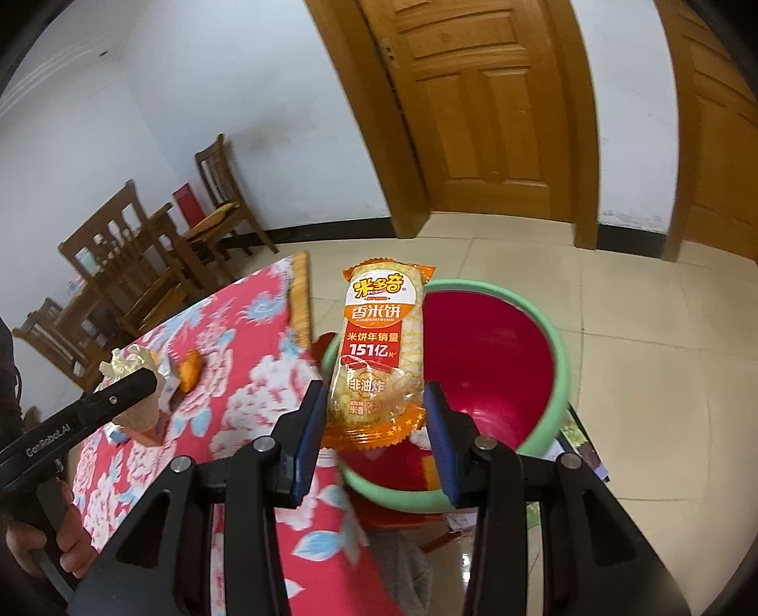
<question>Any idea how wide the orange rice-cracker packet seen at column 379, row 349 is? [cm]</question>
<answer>Somewhere near 3.7 centimeters.</answer>
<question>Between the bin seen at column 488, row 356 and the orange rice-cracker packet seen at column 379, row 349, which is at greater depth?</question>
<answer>That would be the bin.</answer>
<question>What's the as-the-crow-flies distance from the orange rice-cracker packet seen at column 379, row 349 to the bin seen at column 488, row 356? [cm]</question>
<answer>Approximately 28.3 centimeters.</answer>
